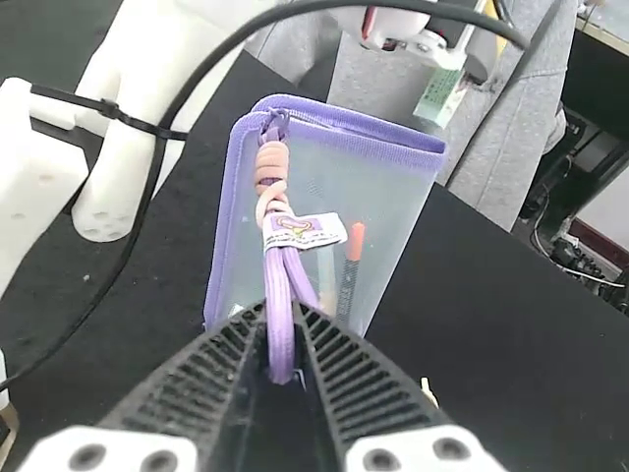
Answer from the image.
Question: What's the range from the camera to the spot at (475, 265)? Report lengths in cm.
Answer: The spot at (475, 265) sits about 49.4 cm away.

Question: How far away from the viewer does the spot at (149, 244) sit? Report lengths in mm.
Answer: Close to 417 mm.

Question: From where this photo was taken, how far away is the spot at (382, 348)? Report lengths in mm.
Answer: Approximately 402 mm.

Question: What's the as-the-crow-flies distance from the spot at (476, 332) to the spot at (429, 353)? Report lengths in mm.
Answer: 60 mm or so.

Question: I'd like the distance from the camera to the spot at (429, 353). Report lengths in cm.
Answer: About 41.1 cm.

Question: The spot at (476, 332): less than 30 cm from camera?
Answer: No.

